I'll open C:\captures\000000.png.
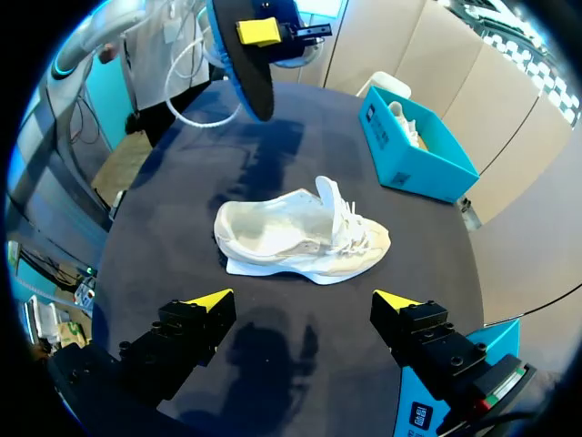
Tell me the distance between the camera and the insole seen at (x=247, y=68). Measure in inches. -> 3.8 inches.
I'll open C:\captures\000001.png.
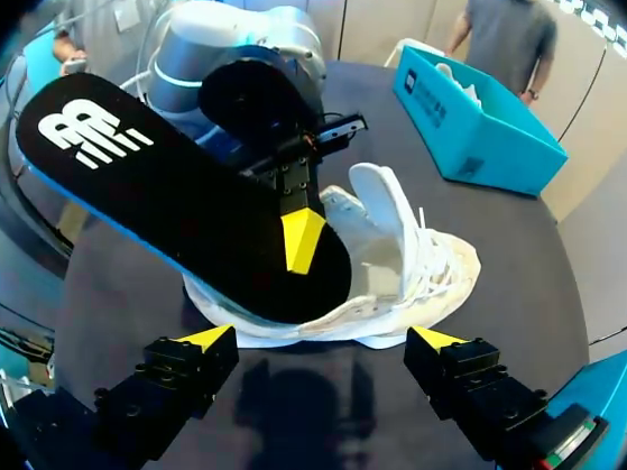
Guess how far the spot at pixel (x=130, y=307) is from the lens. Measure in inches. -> 8.6 inches.
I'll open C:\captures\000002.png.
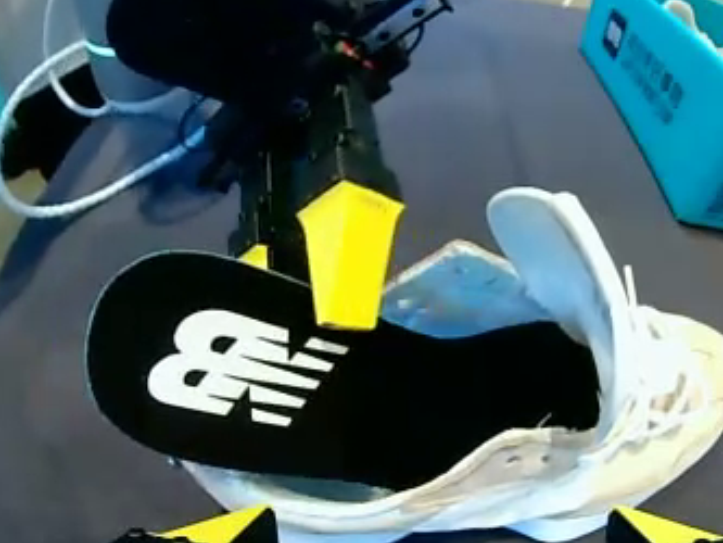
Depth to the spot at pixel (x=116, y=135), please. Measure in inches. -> 18.5 inches.
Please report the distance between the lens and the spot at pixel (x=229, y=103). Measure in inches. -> 7.2 inches.
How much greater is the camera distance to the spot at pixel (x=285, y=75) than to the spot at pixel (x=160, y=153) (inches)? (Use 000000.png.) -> 42.9 inches.
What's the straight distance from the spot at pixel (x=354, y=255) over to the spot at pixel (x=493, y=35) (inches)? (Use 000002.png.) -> 22.1 inches.
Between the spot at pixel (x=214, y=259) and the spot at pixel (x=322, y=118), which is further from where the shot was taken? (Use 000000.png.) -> The spot at pixel (x=322, y=118).
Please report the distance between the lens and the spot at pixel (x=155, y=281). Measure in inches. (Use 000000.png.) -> 10.0 inches.
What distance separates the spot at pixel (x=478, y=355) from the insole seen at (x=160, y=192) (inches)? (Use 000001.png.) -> 5.5 inches.
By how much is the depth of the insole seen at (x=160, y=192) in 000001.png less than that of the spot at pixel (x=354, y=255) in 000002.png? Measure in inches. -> 2.1 inches.
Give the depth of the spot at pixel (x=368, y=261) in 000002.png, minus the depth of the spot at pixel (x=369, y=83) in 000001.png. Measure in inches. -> -15.7 inches.
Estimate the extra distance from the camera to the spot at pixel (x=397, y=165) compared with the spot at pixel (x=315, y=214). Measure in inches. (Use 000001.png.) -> 8.2 inches.
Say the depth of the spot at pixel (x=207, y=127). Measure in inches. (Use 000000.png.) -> 18.2 inches.
